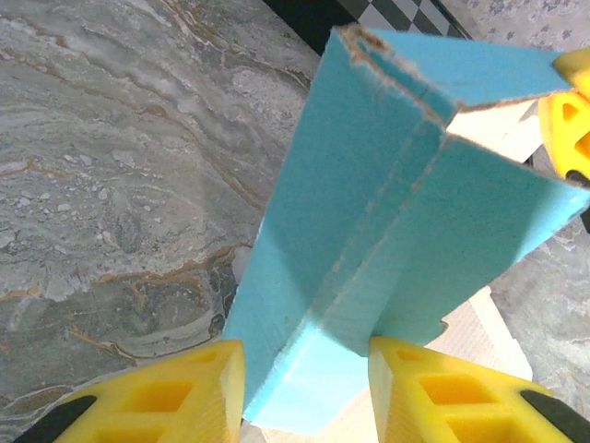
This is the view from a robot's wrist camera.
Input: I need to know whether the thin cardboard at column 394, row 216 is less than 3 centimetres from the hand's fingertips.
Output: Nope.
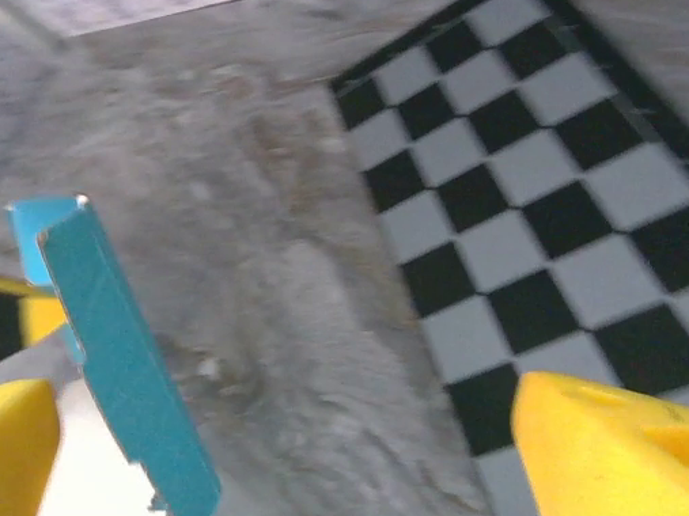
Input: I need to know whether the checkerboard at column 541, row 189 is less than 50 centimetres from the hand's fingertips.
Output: Yep.
